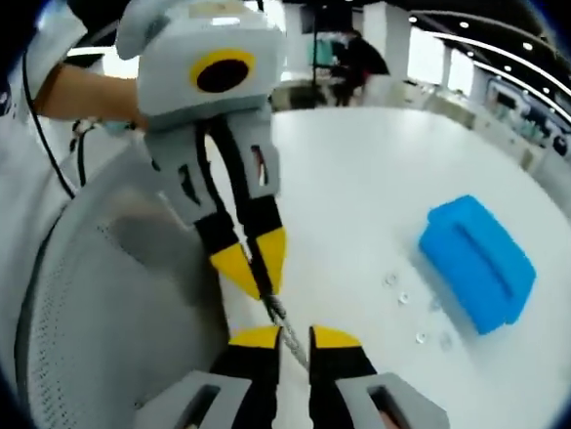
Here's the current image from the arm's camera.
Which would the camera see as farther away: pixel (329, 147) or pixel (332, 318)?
pixel (329, 147)

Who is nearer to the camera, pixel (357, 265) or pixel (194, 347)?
pixel (194, 347)

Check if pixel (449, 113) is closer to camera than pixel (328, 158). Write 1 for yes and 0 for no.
0

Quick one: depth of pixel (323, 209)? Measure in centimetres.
28.9

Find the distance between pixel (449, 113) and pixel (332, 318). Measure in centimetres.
383.0

